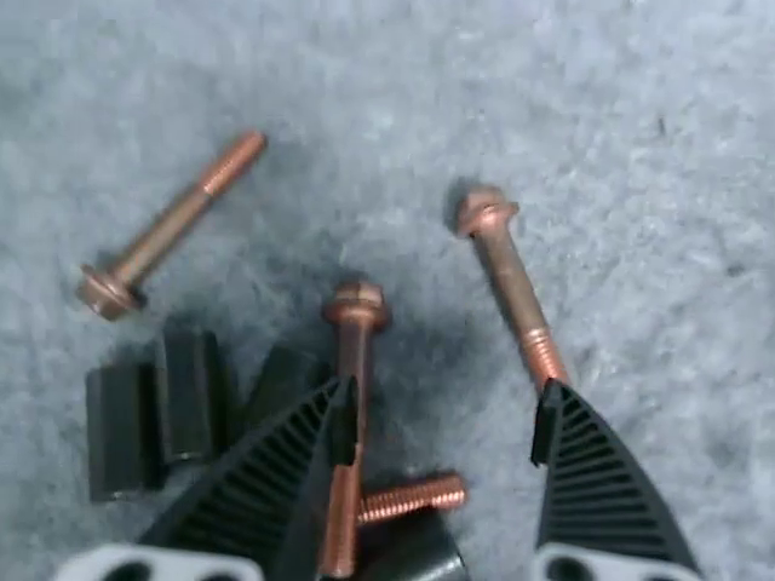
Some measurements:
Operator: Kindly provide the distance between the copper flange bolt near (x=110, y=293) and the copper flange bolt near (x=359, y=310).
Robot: 7 cm.
